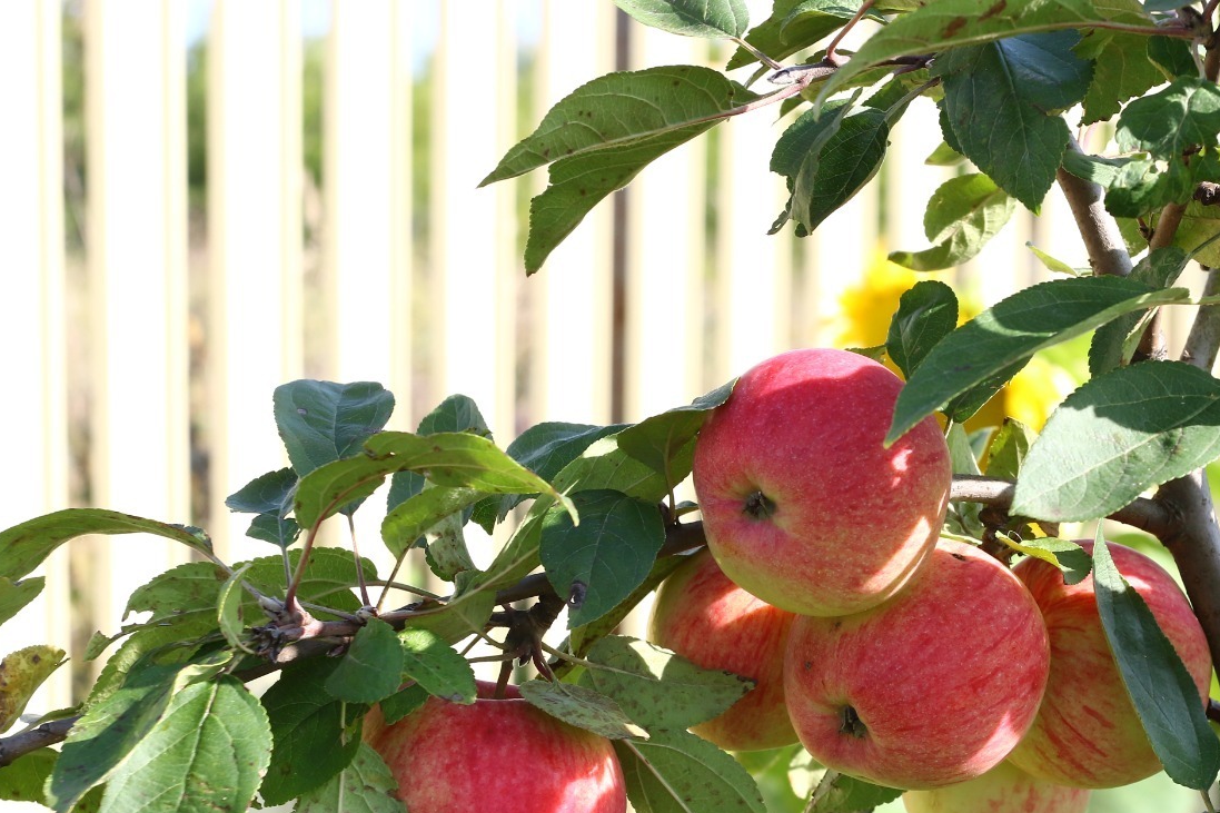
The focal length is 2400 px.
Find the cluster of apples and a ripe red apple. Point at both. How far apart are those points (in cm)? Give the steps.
Cluster of apples: at (901, 616), depth ≈ 68.6 cm
Ripe red apple: at (819, 485), depth ≈ 64.8 cm
Offset in the image plane ≈ 4.3 cm
Depth offset = 68.6 - 64.8 = 3.8 cm
Straight-line distance = sqrt(offset in the image plane^2 + depth offset^2) = sqrt(4.3^2 + 3.8^2) = 5.7 cm
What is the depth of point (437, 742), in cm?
67.0
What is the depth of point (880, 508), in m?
0.649
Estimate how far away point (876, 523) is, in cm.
65.0
